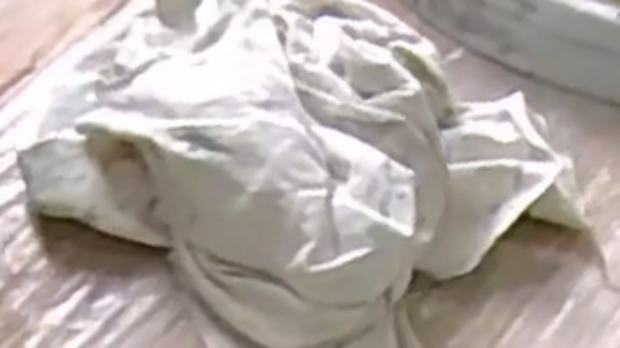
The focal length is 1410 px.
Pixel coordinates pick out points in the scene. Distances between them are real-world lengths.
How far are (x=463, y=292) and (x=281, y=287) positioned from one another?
0.07m

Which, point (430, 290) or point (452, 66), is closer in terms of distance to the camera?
point (430, 290)

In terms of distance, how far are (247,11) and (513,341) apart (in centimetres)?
13.9

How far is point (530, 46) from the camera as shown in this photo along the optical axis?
516mm

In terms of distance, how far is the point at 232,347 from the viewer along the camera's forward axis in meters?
0.45

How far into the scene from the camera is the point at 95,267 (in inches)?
18.43

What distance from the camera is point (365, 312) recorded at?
17.13 inches

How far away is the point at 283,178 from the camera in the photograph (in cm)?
42.2

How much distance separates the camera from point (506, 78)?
0.53 metres

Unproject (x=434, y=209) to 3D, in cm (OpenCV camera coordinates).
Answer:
(3.9, 1.1, 44.7)

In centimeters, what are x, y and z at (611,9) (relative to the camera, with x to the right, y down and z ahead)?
(10.6, -5.7, 50.1)

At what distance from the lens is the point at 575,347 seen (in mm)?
468

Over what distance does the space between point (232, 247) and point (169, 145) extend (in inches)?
1.46

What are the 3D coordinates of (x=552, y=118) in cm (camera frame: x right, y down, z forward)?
(8.7, -2.0, 51.1)

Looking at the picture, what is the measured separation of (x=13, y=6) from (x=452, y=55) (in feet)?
0.54

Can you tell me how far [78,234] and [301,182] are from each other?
0.297ft

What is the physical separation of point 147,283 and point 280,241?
2.52 inches

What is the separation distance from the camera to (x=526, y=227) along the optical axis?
0.49 m

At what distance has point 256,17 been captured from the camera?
1.481 feet
